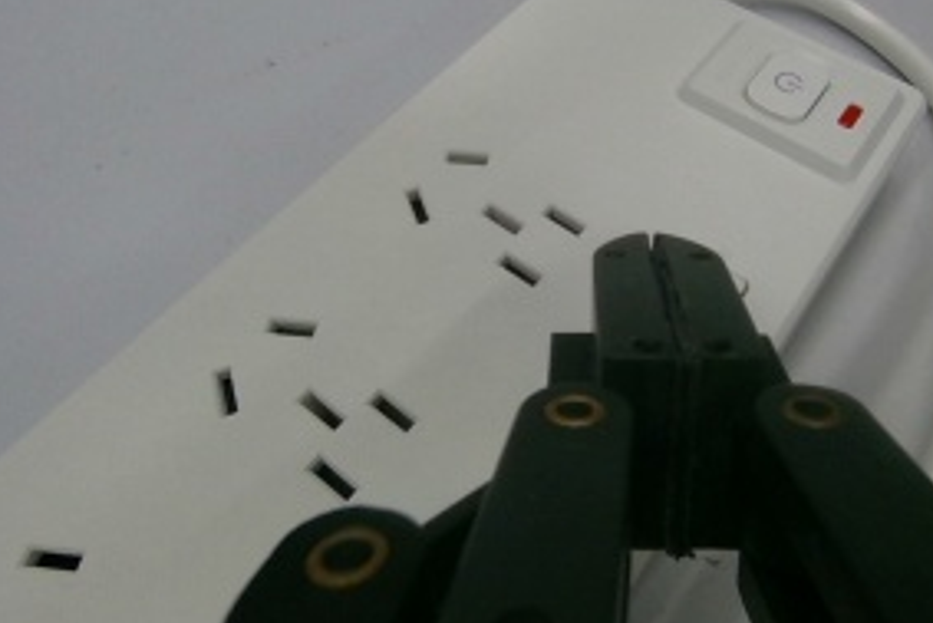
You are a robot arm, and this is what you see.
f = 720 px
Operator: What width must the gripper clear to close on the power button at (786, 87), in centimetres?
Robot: It's about 1.3 cm across.
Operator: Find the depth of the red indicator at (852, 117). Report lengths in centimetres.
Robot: That's 13.9 cm.
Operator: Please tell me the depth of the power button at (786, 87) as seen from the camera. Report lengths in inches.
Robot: 5.6 in or so.
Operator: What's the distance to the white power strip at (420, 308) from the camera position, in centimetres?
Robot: It's about 11.9 cm away.
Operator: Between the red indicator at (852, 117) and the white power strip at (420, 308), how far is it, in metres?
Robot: Looks like 0.090 m.
